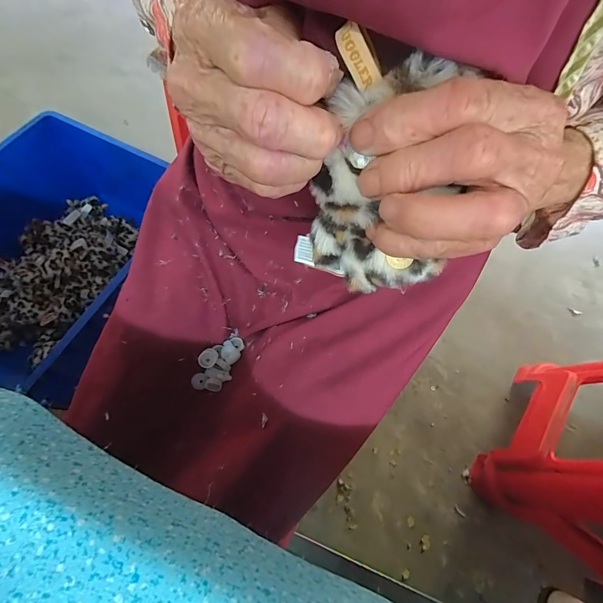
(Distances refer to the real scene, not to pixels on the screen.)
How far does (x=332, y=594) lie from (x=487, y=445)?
86.8 centimetres

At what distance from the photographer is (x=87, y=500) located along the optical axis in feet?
0.407

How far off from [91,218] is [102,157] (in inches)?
7.55

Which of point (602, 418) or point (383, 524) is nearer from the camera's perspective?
point (383, 524)

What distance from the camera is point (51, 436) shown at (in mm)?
146

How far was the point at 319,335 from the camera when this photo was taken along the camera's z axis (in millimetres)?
282

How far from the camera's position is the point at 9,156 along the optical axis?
2.602 ft

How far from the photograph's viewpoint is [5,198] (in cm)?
83.2

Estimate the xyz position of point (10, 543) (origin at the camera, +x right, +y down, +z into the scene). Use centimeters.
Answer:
(-9.9, 8.3, 11.2)

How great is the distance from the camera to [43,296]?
84.1 cm

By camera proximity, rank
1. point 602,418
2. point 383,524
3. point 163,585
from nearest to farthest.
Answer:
point 163,585 < point 383,524 < point 602,418

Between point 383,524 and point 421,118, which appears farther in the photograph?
point 383,524

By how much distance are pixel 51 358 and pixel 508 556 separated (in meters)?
1.061

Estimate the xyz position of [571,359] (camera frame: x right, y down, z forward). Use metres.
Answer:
(0.773, 0.166, 0.941)

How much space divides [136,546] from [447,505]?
0.871 meters

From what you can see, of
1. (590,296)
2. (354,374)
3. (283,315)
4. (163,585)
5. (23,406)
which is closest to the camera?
(163,585)

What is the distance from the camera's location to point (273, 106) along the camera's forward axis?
4.73 inches

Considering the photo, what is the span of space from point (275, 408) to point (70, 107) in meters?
1.684

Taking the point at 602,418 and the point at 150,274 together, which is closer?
the point at 150,274

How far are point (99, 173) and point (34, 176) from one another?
17.2 centimetres

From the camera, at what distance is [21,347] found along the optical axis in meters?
0.843

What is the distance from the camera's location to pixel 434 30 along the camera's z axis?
0.117 meters

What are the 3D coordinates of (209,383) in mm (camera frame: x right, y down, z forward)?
(-90, 81, 322)
